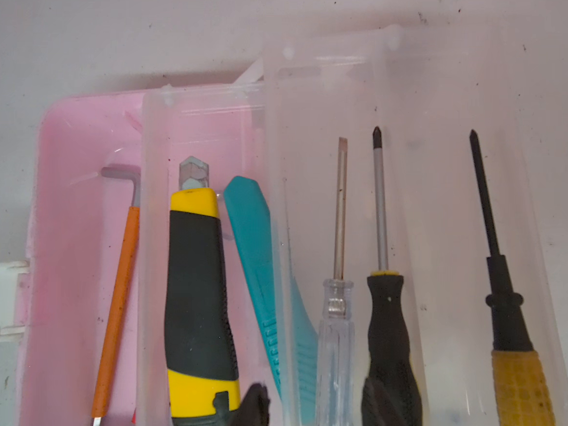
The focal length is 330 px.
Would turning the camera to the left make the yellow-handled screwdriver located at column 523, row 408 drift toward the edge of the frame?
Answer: yes
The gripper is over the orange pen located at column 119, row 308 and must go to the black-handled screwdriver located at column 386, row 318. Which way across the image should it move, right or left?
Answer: right
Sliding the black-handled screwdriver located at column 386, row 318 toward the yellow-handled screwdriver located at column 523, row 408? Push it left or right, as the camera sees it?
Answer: right
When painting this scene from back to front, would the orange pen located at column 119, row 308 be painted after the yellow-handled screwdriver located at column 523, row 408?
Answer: no
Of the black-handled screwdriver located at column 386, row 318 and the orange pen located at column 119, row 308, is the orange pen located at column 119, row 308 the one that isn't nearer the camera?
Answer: yes
